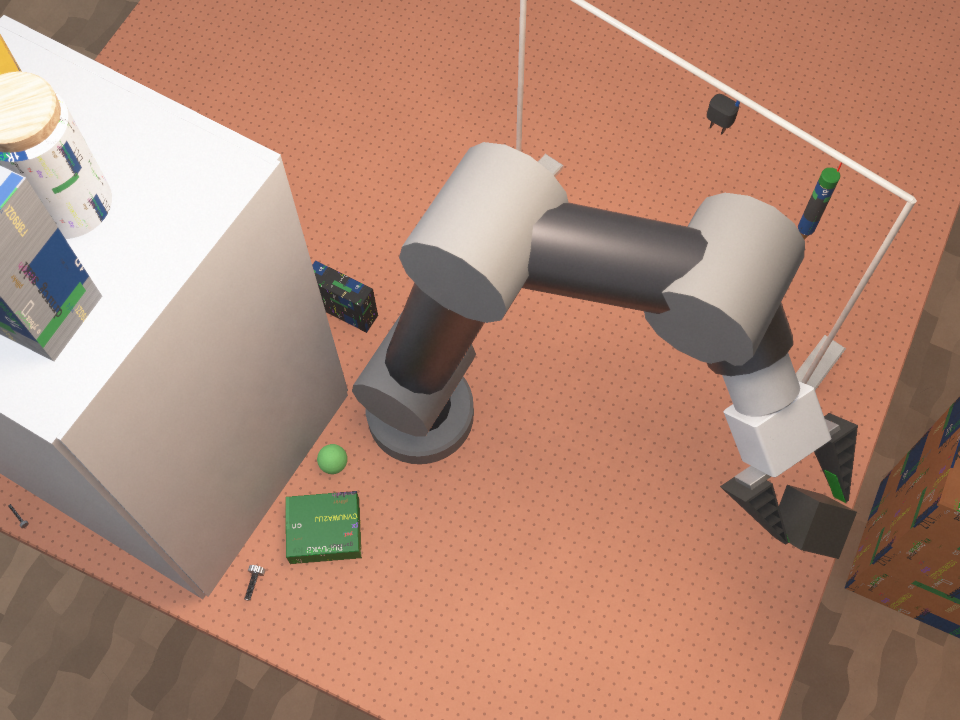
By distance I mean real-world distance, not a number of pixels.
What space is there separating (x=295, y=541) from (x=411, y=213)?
1.521ft

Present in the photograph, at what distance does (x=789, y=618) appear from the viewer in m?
1.276

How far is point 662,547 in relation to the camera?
1.311 meters

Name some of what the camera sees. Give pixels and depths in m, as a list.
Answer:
- ball [332, 459]: 1.325 m
- cube [815, 521]: 1.020 m

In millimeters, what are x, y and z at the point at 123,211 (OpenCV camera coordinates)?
(-289, -120, 936)

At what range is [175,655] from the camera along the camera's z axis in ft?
7.054

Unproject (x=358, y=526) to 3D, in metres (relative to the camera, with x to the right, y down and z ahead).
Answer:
(-0.137, 0.187, 1.300)

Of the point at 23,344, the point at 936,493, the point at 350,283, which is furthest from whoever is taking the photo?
the point at 936,493

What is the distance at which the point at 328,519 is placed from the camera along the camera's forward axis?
1298mm

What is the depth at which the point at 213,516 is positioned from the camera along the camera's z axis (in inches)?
46.96

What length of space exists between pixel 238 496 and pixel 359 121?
58.6 centimetres

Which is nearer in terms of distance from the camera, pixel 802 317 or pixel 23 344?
pixel 23 344

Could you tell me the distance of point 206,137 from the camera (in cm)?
96.6

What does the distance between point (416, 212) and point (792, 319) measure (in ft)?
1.629

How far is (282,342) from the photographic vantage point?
3.735ft

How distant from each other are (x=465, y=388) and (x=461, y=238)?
1.683 ft

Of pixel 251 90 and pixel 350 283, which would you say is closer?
pixel 350 283

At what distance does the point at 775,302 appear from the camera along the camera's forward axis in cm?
92.3
